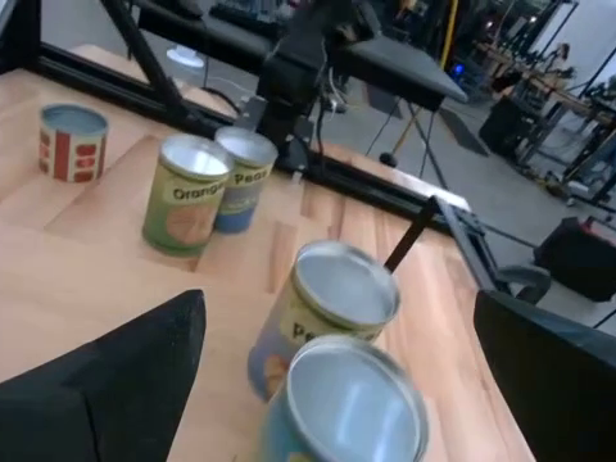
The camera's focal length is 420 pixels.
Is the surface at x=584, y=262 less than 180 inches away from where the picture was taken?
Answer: Yes
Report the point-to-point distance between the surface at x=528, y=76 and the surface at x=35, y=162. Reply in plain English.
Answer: About 179.5 inches.
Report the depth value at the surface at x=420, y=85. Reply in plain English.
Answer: It's about 35.1 inches away.
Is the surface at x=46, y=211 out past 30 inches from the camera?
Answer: No
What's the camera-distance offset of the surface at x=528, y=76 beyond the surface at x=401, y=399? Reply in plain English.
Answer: 150.7 inches.
